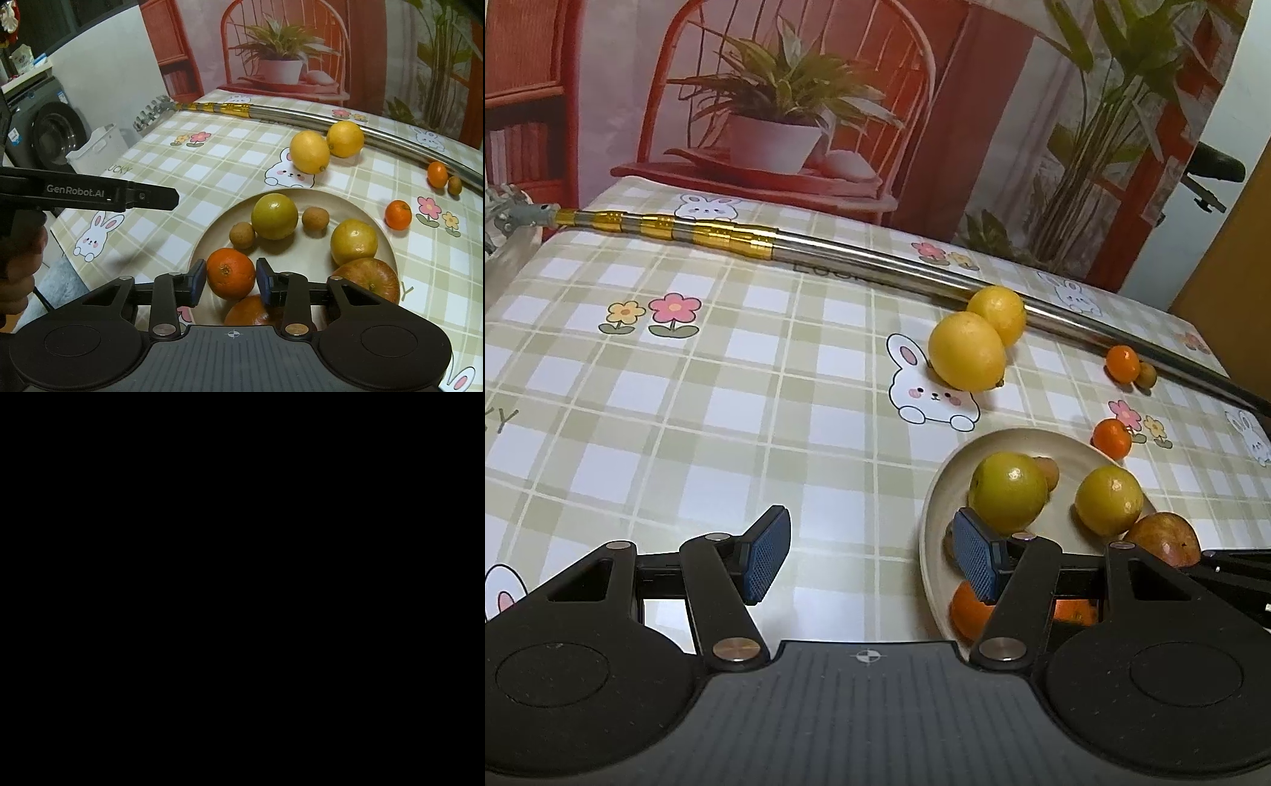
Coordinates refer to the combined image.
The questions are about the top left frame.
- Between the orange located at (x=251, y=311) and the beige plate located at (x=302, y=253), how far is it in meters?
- 0.115 m.
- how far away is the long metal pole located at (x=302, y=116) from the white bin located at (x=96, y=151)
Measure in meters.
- 1.065 m.
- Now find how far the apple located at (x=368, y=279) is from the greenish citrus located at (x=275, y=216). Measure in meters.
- 0.104 m.
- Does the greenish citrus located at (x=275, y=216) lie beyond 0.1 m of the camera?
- Yes.
